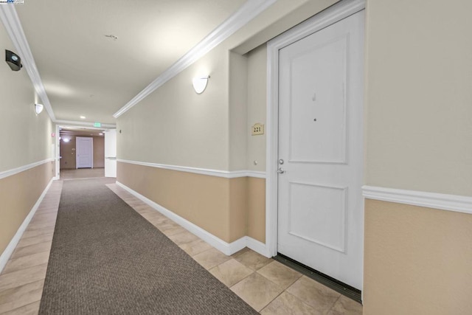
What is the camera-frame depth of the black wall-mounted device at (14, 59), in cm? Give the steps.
Edges: (5, 49), (20, 70)
Physical span across the line of sight ≈ 26.1 cm
Apparent span = √((20 - 5)² + (70 - 49)²) = 26 px
Focal length ≈ 200 px
Distance = focal length × physical span / apparent span = 200 × 26.1 / 26 = 200.8 cm
